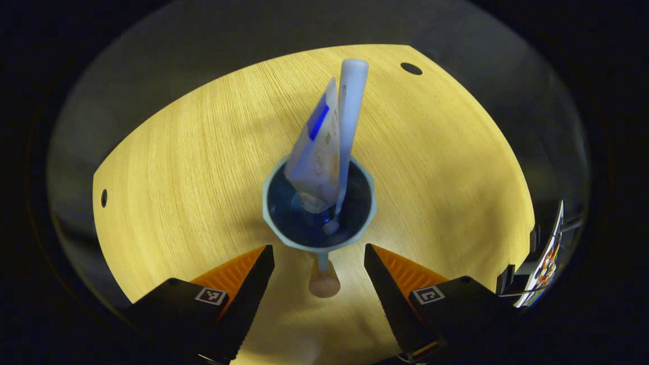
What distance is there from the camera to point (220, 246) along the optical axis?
21.8cm

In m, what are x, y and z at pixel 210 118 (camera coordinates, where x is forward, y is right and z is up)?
(0.279, -0.221, 0.142)

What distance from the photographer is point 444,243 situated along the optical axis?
229 mm

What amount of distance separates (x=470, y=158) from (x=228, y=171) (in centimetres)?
44.9

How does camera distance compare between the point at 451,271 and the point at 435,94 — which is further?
the point at 435,94

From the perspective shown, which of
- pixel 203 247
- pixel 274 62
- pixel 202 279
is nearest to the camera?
pixel 202 279

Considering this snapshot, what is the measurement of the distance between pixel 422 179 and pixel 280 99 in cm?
29.1

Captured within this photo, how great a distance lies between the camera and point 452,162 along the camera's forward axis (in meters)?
0.270

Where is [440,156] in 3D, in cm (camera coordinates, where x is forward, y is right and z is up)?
(27.2, 20.8, 5.2)

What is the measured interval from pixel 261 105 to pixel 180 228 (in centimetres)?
28.7

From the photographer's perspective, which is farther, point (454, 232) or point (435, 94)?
point (435, 94)

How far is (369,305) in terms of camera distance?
0.661ft

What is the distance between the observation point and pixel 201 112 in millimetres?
281

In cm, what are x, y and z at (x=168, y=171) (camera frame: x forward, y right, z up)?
(24.4, -29.1, 2.3)

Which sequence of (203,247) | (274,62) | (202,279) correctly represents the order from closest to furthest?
(202,279)
(203,247)
(274,62)

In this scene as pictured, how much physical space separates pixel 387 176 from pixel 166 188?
384 mm

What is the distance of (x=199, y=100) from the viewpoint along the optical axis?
0.935ft

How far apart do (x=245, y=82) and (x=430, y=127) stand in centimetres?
39.0

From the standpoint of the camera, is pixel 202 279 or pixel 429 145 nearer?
pixel 202 279

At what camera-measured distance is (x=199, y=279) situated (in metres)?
0.076

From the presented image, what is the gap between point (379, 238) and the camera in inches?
9.03

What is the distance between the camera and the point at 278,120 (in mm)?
276

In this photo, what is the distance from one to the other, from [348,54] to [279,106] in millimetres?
247
